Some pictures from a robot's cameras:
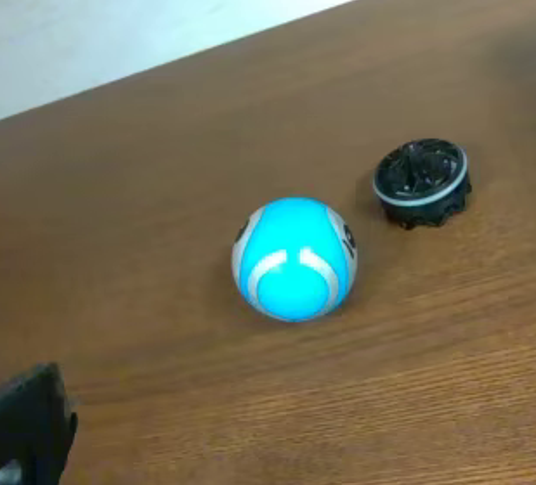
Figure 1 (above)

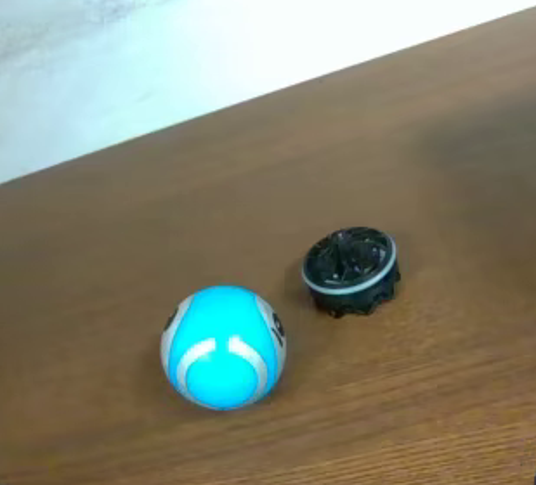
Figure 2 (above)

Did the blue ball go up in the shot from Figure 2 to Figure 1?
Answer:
Yes
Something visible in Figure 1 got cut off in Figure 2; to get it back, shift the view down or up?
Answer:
Down
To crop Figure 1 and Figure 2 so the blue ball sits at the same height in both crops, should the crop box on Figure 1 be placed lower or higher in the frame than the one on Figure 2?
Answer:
Higher
